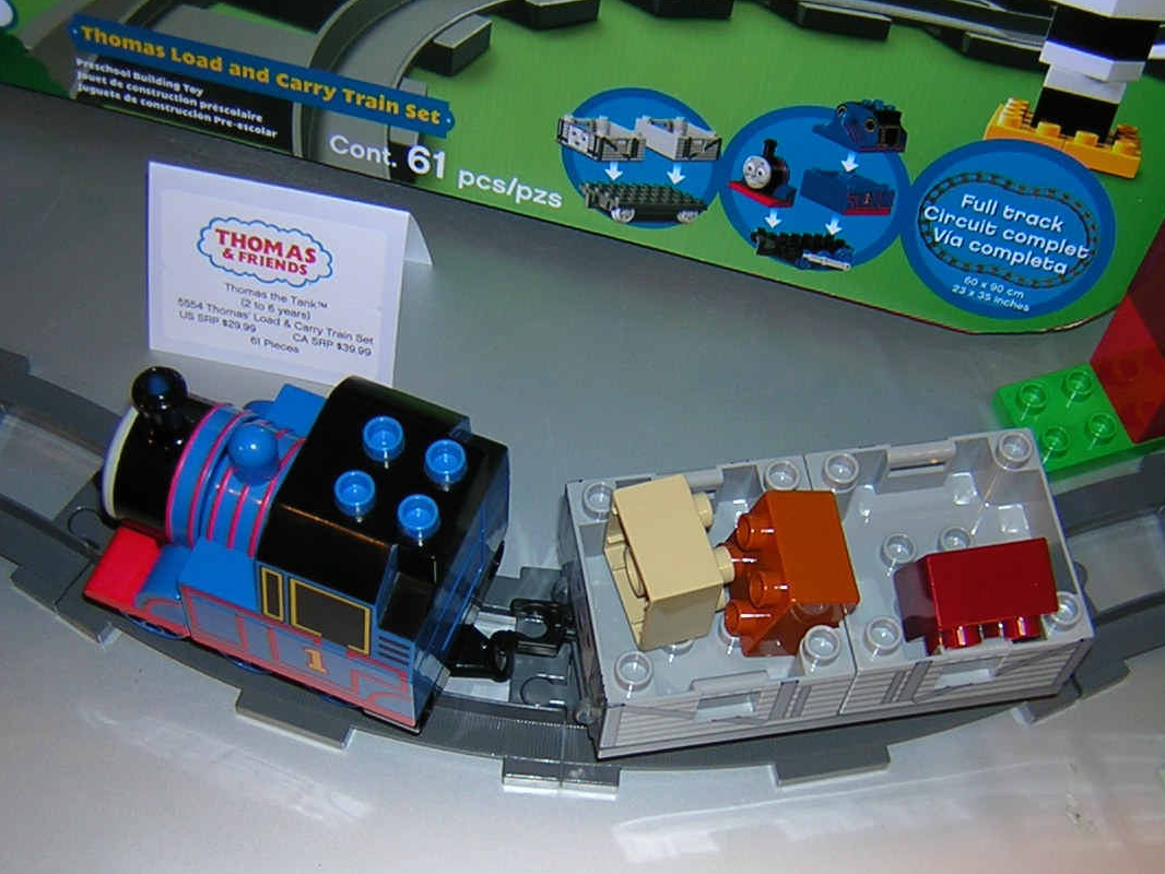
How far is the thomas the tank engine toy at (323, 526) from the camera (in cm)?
47.1
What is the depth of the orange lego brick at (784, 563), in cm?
47.2
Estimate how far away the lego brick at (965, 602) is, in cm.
47.9
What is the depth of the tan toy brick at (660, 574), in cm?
47.7
